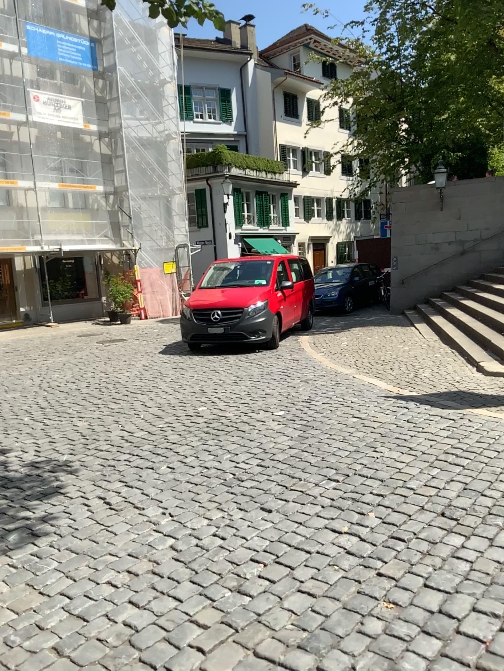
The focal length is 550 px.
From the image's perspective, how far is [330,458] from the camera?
168 inches

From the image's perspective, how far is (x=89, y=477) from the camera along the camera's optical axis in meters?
4.11

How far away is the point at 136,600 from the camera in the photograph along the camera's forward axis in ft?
8.49

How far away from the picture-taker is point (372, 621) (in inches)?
91.6

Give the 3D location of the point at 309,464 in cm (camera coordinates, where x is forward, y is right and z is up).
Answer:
(419, 43, -99)

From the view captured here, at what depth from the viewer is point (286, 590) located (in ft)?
8.54

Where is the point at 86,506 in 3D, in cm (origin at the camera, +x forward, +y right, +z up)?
(368, -111, -115)

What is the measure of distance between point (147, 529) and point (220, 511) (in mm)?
474

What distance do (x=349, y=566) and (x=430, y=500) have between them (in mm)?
978

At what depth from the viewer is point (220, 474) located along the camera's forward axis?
13.4 feet

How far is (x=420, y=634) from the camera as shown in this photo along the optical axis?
2.22m

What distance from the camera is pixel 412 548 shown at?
116 inches

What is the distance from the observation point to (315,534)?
124 inches

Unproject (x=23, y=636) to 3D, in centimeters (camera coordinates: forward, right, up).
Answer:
(236, -98, -130)

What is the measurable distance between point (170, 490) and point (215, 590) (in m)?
1.31
